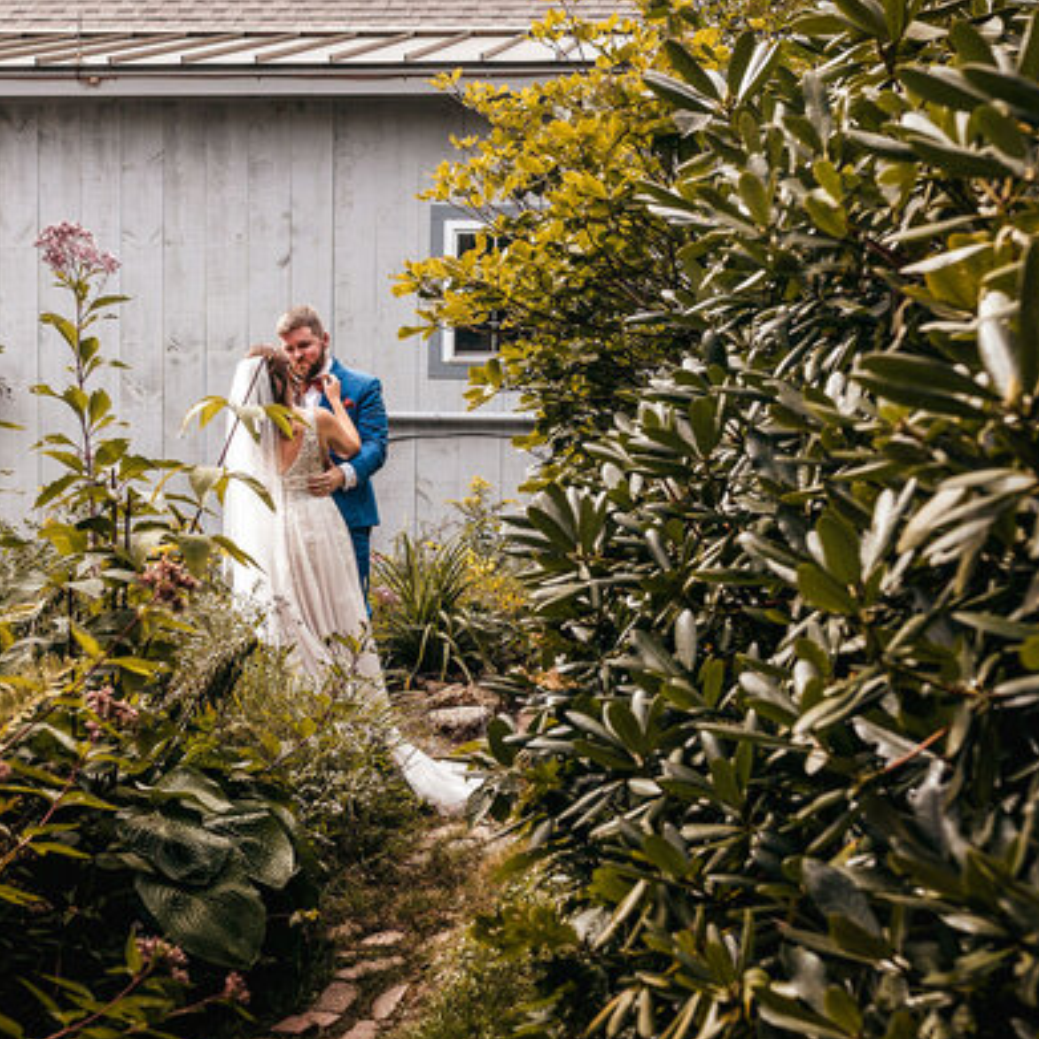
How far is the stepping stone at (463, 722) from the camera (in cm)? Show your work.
Endpoints: (425, 718), (492, 716)
Actual size ≈ 37.6 cm
Size in the image = √((492 − 425)² + (718 − 716)²) = 67 px
Focal length ≈ 1280 px
Distance from the camera = focal length × actual size / size in the image = 1280 × 37.6 / 67 = 718.3 cm
